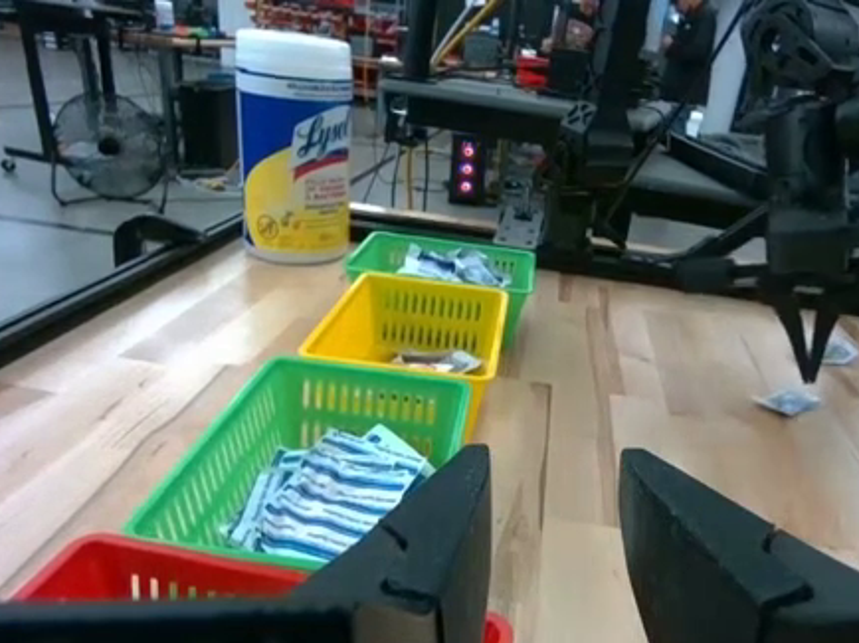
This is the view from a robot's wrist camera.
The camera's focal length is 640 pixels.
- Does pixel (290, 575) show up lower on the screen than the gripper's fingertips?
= yes
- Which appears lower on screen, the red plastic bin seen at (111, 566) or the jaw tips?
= the red plastic bin seen at (111, 566)
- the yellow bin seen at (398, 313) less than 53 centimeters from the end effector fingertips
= yes
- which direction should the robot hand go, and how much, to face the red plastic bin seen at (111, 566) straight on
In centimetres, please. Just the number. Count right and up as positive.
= (-15.1, -9.2)
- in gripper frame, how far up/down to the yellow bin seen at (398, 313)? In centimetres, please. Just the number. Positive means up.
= -8.3
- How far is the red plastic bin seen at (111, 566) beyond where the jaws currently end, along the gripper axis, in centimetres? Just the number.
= 9.3
